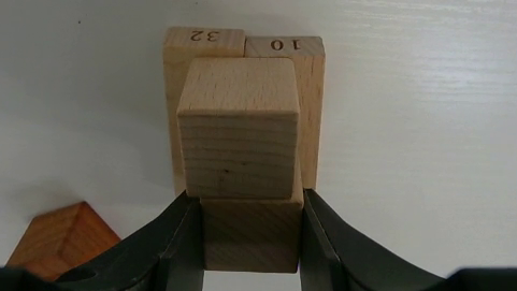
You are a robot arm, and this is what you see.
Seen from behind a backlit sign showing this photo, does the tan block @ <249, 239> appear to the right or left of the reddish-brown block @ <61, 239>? left
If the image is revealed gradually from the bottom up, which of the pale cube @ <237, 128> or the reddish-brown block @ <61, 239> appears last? the pale cube
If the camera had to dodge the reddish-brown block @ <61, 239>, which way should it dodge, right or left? right
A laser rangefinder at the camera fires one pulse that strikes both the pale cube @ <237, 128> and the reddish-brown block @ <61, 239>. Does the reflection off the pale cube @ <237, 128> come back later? no
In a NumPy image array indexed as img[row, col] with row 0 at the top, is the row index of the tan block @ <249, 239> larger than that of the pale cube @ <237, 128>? yes
